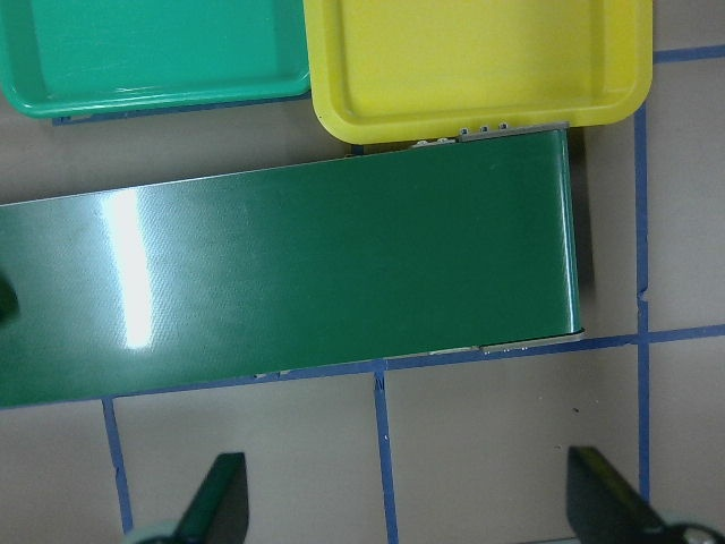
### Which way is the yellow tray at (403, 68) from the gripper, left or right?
Right, I think.

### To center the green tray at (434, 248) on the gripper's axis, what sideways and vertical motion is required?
Aligning the claw with the green tray at (434, 248) in the gripper's frame takes 3.9 cm to the right and 4.9 cm up.

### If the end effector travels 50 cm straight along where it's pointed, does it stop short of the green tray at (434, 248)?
Nope.

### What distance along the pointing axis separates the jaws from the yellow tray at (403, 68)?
Close to 29.6 cm.

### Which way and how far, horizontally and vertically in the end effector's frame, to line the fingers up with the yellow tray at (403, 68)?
Move 1.9 cm to the right and 19.3 cm up.

